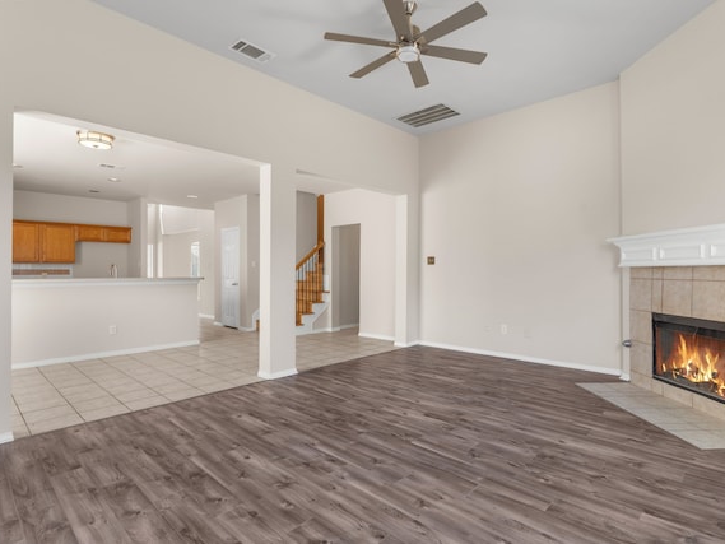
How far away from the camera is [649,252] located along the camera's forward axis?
3.85 meters

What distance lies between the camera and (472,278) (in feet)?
19.0

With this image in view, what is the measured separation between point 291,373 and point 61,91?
341cm

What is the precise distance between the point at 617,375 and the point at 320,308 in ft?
17.9

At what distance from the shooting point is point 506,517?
1936 mm

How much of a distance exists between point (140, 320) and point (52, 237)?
11.6 feet

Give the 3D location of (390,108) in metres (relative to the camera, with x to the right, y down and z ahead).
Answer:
(0.39, -2.24, 5.29)

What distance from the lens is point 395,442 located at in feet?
9.21

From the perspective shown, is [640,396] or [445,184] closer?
[640,396]

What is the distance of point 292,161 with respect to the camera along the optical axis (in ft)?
15.2

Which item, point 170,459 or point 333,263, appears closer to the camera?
point 170,459

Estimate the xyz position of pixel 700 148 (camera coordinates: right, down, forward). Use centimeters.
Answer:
(303, -111, 341)

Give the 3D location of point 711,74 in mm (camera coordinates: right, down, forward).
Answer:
(3023, -1710, 3279)

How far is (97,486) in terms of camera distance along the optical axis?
228 cm

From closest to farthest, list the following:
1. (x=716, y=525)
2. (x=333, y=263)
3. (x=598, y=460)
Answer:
(x=716, y=525)
(x=598, y=460)
(x=333, y=263)

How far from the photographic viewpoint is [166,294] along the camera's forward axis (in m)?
6.43

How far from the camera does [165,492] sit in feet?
7.21

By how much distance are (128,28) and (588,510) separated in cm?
484

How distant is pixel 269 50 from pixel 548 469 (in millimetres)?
4331

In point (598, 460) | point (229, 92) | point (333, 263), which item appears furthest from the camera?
point (333, 263)

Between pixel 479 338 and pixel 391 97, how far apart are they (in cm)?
358

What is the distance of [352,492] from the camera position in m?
2.19
